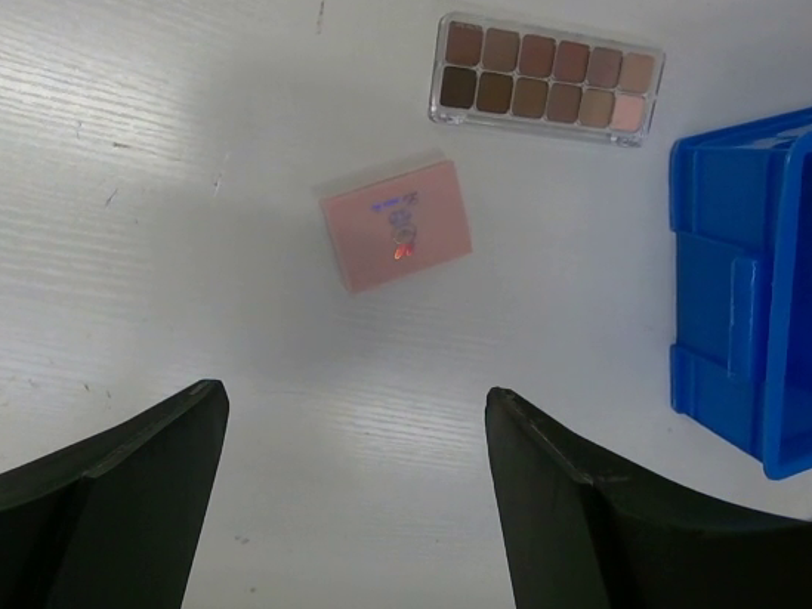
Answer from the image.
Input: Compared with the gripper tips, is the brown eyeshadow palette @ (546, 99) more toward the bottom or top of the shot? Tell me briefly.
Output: The brown eyeshadow palette @ (546, 99) is nearer the top of the shot than the gripper tips.
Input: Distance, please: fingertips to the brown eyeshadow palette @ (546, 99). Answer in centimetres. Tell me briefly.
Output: 23.6 centimetres from the fingertips.
